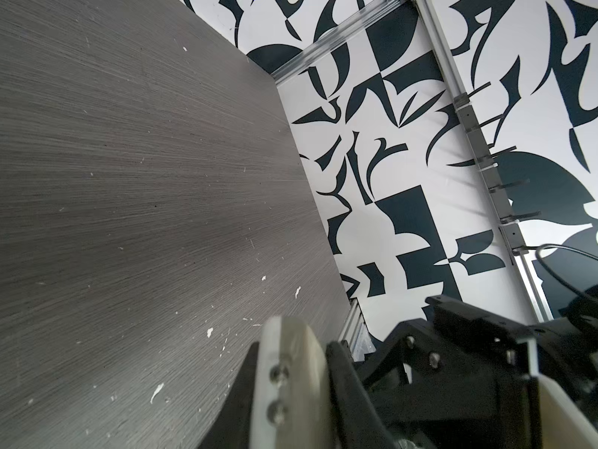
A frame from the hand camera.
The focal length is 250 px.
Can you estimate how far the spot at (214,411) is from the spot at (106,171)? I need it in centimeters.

25.9 centimeters

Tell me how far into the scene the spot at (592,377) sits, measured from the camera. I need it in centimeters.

15.2 centimeters

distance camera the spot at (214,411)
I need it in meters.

0.276 meters

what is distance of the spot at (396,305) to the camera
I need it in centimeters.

78.2 centimeters

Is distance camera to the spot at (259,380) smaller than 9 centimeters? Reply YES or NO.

YES

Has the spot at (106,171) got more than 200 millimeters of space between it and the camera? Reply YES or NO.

YES

